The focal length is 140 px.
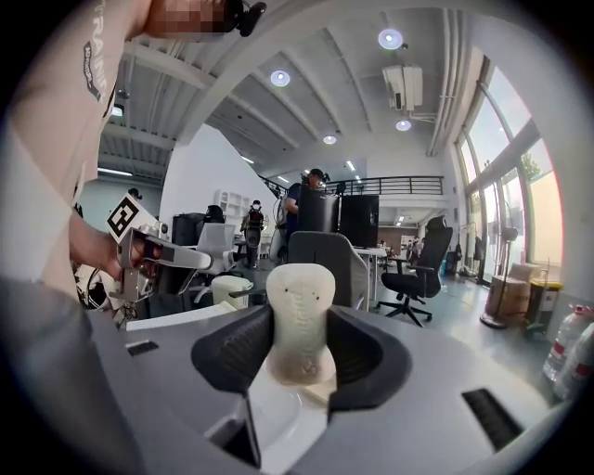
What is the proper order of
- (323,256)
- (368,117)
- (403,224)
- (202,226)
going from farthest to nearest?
1. (403,224)
2. (368,117)
3. (202,226)
4. (323,256)

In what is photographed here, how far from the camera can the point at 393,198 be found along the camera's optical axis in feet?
15.02

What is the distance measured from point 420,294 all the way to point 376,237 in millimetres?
663

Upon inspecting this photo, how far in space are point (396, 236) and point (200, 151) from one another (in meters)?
8.51

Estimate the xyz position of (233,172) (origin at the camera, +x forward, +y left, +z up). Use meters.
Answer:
(3.536, 1.865, 1.865)

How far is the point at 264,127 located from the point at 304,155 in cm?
249.2

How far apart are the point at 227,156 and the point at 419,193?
6428 millimetres

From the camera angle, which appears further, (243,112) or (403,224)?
(403,224)

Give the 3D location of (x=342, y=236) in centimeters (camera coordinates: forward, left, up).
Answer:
(57.6, -17.9, 0.8)

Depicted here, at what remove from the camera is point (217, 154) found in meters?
2.97

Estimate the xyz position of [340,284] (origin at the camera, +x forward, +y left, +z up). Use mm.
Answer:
(603, -183, -209)

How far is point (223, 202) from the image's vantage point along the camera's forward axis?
10.881 feet

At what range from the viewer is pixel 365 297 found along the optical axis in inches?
34.39

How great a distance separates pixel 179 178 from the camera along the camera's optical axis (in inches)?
78.12

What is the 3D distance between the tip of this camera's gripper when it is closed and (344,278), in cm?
54.0

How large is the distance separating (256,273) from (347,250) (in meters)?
2.43

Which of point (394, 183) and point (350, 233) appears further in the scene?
point (394, 183)

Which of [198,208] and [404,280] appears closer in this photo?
[404,280]

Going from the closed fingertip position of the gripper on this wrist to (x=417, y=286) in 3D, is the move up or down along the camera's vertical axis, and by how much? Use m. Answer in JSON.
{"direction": "down", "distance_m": 0.374}

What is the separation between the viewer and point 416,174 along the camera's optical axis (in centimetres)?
415.6

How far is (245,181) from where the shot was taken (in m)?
3.95

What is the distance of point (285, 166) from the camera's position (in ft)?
24.41

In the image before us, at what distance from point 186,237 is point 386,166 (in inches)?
267.96

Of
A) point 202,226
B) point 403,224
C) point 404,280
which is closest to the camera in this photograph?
point 404,280

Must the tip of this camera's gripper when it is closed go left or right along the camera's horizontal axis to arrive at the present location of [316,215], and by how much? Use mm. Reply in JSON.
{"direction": "right", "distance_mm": 147}

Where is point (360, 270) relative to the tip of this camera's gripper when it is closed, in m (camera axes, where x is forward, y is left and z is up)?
(0.487, -0.281, -0.093)

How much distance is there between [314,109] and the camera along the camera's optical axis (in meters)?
4.41
